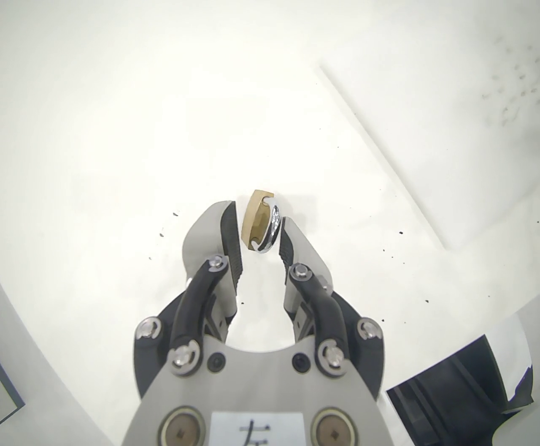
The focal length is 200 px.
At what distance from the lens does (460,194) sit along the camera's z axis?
166mm

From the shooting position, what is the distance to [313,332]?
0.225 feet

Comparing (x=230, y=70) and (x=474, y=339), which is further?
(x=474, y=339)

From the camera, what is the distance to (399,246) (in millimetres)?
175

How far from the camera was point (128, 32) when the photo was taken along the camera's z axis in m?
0.16

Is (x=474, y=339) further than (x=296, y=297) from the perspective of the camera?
Yes

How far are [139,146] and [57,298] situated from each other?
0.18 meters

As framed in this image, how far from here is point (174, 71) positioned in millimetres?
165

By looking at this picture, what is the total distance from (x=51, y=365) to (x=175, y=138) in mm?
293

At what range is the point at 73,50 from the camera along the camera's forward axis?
165 millimetres

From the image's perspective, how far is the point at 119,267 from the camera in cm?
18.7

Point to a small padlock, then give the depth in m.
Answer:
(257, 224), 0.134 m

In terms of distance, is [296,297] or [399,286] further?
[399,286]

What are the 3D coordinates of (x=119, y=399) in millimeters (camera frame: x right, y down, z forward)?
(-161, 197, 208)

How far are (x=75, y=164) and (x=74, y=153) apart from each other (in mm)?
10

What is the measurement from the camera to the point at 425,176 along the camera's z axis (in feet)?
0.54

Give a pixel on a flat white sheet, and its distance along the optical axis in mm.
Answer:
(422, 177), 166 mm

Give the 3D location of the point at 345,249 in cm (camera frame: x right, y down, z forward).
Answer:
(7.3, 2.2, 17.7)

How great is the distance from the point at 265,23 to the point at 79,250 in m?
0.26
